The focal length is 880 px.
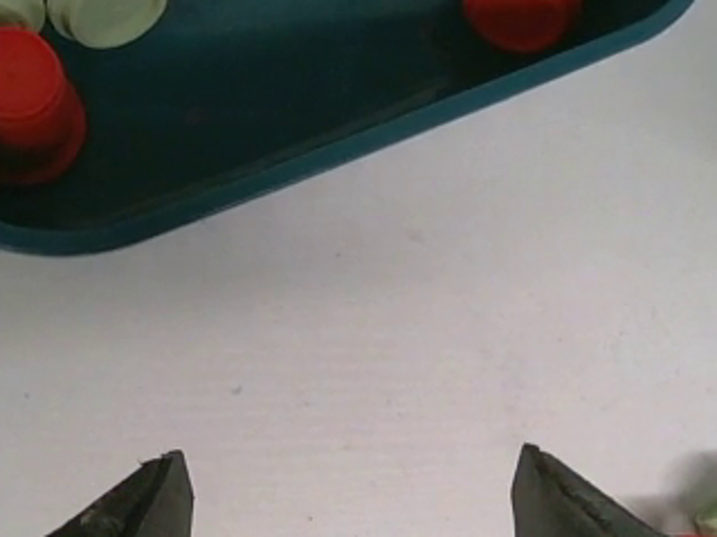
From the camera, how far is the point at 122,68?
0.885ft

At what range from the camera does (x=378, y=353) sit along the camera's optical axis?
0.282 m

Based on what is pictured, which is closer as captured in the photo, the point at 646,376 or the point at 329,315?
the point at 329,315

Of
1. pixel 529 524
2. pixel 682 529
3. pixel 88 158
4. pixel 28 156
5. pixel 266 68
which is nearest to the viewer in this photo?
pixel 529 524

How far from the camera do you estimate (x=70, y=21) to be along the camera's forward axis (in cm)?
24.5

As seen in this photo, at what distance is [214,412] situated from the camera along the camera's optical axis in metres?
0.263

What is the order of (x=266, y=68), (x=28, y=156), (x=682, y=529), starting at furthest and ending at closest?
(x=682, y=529), (x=266, y=68), (x=28, y=156)

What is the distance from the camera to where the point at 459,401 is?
28.8cm

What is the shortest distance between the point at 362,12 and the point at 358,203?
0.208ft

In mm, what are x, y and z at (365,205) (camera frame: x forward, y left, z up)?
(289, -2, 20)

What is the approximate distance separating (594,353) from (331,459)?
3.93 inches

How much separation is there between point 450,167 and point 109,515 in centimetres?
21.0

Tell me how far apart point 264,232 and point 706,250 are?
6.39 inches

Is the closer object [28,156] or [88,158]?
[28,156]

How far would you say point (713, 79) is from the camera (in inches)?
13.39

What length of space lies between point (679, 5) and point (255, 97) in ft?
0.413

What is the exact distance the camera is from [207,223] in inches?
10.73

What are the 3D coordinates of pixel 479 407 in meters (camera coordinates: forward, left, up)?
(0.290, -0.039, -0.046)

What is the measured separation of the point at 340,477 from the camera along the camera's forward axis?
0.891 ft

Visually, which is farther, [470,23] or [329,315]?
[470,23]

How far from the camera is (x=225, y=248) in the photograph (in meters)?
0.273

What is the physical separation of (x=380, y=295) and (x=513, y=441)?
6.6cm

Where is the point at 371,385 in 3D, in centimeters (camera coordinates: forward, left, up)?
(28.0, -0.4, -3.7)
